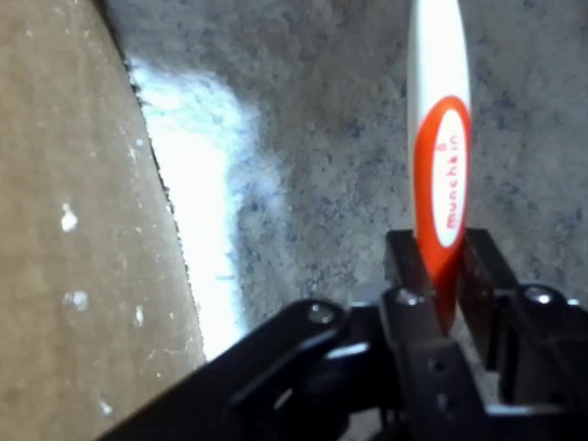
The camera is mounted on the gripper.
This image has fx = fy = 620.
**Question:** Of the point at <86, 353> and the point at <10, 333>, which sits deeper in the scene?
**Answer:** point at <86, 353>

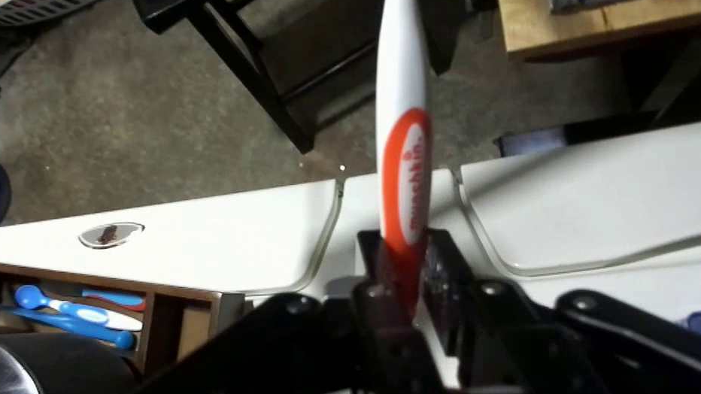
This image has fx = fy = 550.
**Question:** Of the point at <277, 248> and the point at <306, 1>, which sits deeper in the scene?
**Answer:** point at <306, 1>

